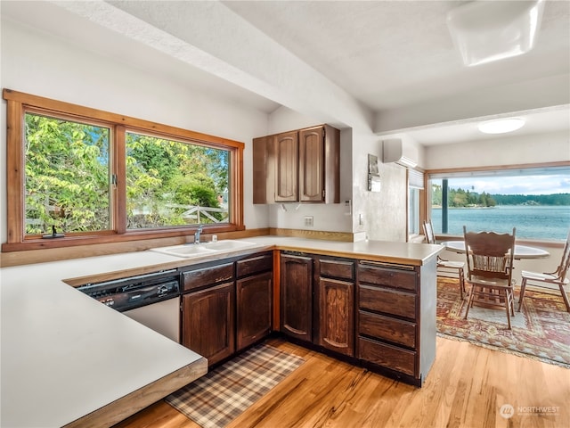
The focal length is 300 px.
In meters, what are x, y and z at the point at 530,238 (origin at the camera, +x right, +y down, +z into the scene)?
(3.85, 0.38, 4.64)

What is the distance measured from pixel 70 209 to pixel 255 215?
180 cm

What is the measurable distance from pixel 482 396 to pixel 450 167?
414 cm

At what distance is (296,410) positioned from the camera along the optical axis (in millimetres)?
1834

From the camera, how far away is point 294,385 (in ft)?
6.84

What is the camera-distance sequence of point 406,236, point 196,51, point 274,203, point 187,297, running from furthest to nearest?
point 406,236
point 274,203
point 187,297
point 196,51

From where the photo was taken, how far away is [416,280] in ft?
6.60

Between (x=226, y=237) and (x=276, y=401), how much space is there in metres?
1.63

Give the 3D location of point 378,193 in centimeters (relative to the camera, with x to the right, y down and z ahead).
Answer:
(112, -25, 353)

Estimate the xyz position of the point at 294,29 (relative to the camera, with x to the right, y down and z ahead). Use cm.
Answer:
(6, -117, 189)

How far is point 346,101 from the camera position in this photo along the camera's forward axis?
283cm

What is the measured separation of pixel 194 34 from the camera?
1.53 metres

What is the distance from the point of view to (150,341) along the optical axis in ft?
2.51

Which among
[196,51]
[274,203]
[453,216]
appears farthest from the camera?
[453,216]

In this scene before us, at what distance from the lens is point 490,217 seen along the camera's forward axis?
5059 mm

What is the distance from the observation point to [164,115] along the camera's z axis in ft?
8.50

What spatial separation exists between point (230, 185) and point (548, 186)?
4.80m

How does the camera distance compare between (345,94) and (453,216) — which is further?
(453,216)

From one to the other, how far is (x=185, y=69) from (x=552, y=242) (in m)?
5.47

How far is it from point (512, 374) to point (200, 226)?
2.84 meters

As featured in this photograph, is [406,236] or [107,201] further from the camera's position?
[406,236]

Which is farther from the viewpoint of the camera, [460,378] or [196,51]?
[460,378]

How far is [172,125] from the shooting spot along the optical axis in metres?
2.65
